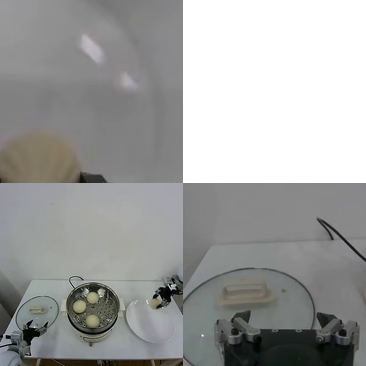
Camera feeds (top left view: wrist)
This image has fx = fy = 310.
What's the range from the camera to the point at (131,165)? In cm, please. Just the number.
37.0
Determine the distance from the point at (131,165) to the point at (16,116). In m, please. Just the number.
0.147
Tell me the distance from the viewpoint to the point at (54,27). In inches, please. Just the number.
13.9
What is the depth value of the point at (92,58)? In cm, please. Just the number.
36.6
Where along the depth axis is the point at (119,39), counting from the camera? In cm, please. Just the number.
37.2
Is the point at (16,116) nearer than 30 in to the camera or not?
Yes.
